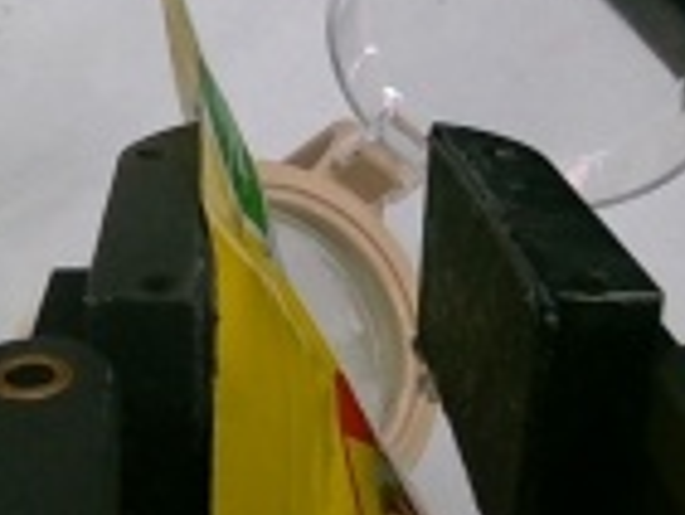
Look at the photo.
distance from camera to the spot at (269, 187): 9.3 in.
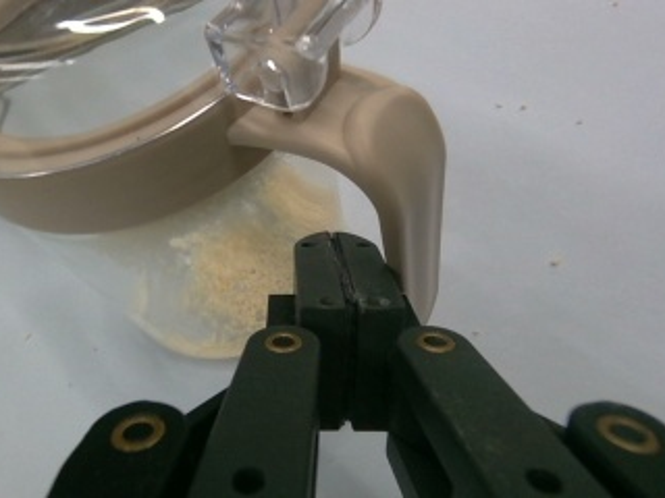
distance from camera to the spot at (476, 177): 6.7 in.
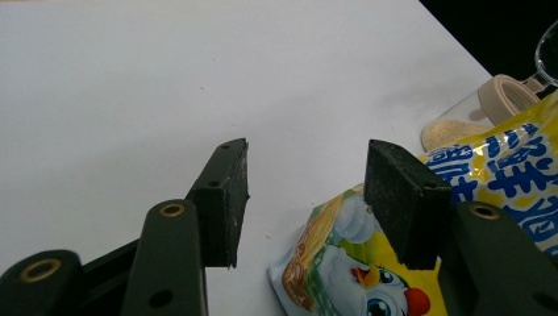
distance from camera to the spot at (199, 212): 3.0 in.
